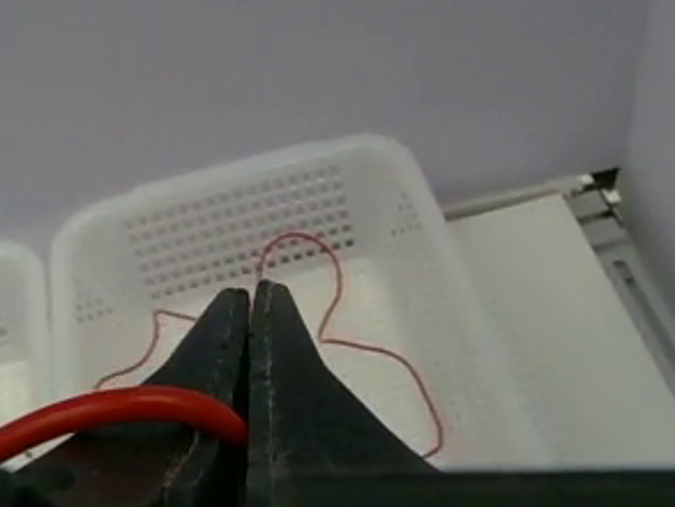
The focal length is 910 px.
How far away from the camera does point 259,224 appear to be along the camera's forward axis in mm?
682

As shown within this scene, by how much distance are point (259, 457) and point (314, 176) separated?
588mm

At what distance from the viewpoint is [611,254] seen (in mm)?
720

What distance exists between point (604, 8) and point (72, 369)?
431 millimetres

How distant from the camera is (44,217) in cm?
64.4

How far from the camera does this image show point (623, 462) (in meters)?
0.61

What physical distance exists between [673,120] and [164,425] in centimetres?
61.6

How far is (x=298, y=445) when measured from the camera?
8.4cm

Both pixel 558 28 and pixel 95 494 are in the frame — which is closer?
pixel 95 494

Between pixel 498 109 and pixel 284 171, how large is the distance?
0.553 ft

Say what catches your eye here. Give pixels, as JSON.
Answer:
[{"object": "red cable", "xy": [100, 413]}]

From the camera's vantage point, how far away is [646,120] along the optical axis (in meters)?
0.68

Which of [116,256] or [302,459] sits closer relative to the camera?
[302,459]

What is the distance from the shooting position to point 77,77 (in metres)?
0.56

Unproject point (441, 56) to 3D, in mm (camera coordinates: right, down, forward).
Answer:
(71, -136, 625)

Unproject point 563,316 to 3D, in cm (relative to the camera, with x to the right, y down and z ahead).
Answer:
(16.3, 4.5, 67.6)

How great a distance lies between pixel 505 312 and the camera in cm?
68.2

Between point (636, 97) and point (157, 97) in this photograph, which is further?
point (636, 97)
